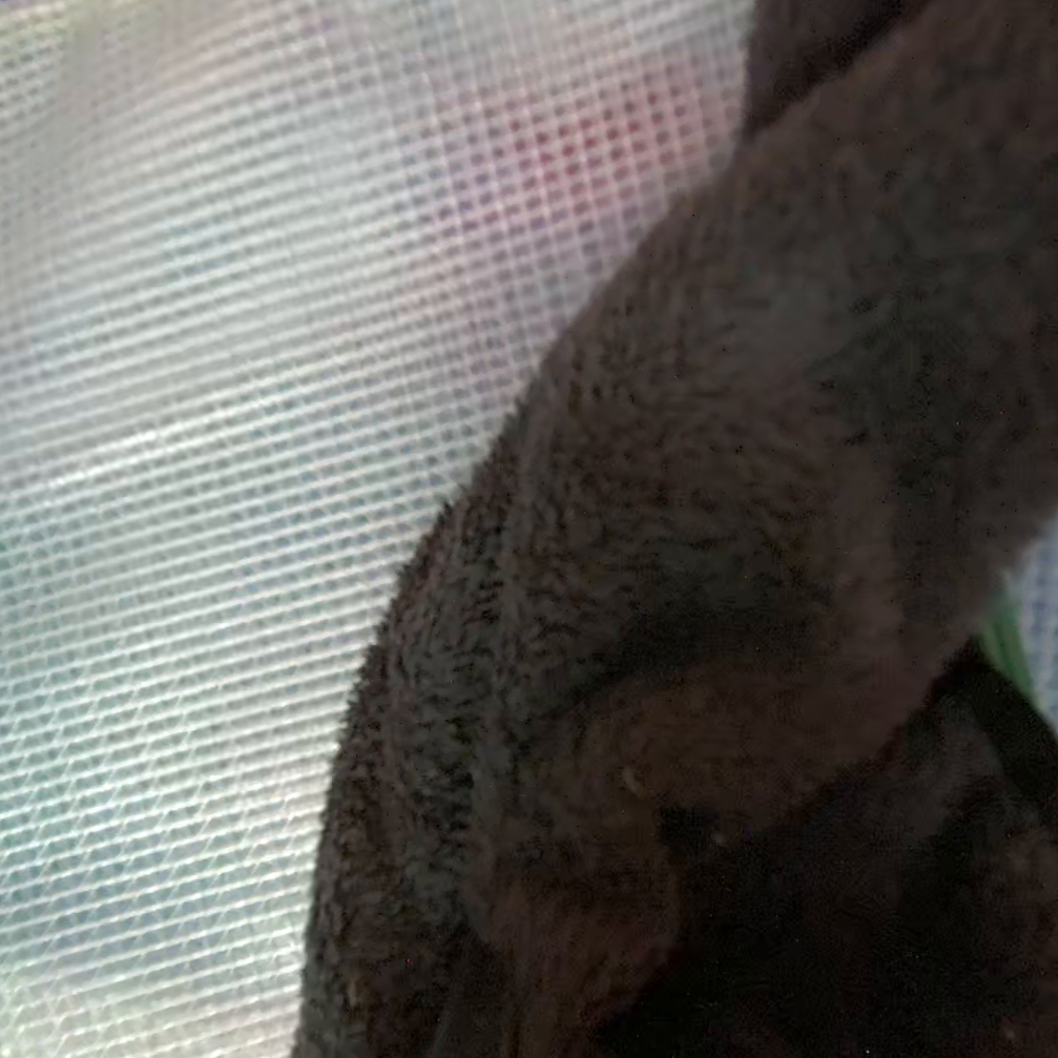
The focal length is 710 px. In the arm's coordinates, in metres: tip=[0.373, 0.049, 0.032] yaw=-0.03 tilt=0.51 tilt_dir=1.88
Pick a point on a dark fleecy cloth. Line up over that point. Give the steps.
Dark fleecy cloth: pixel (599, 938)
Spot straight below the gripper: (559, 946)
Offset right in the image: about 0.008 m
Offset up in the image: about 0.013 m
Image right, in the arm's axes = (cos(yaw), sin(yaw)) = (cos(-0.03), sin(-0.03)) = (1.000, -0.030)
Image up, in the arm's axes = (-sin(yaw), cos(yaw)) = (0.030, 1.000)
Move = offset right * image right + offset up * image up = 0.008 * (1.000, -0.030) + 0.013 * (0.030, 1.000) = (0.008, 0.013) m
Target = tip + move = (0.373, 0.049) + (0.008, 0.013) = (0.381, 0.062) m
Distance to move = sqrt(0.008^2 + 0.013^2) = 0.015 m
Lined up to begin with (within 0.02 m)? 0.015 < 0.02, so yes
